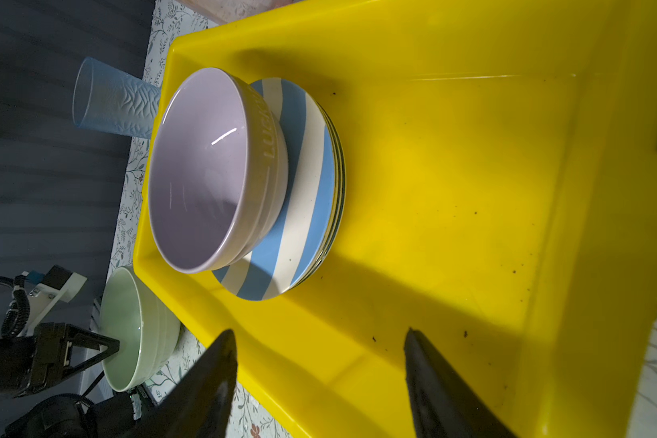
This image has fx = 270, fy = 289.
Question: Dragging the lilac bowl at (217, 171) to the right in the image: toward the centre or away from the centre?
Answer: toward the centre

Question: If only the left half of the picture were kept, would the part of the yellow plastic bin at (487, 73) be cropped out?
Answer: yes

